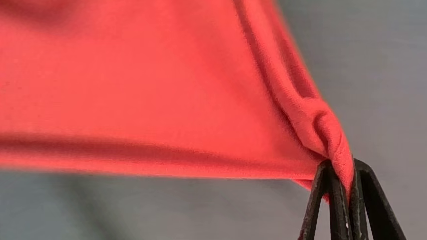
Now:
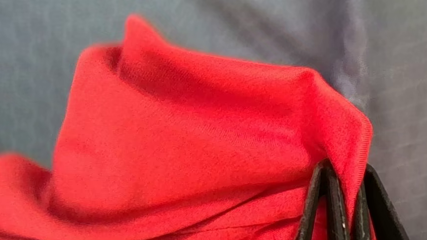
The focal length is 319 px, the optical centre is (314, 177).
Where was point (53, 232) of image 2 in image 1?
out of view
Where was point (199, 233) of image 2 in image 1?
out of view
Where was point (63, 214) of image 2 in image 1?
out of view
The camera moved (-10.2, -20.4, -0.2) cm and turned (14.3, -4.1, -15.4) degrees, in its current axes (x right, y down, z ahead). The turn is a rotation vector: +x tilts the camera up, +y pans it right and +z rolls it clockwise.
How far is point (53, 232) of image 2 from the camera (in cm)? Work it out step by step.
Same point in image 1: out of view, so can't triangulate
Depth: about 12.8 cm
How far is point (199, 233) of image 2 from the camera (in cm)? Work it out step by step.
Same point in image 1: out of view, so can't triangulate
Depth: about 13.5 cm
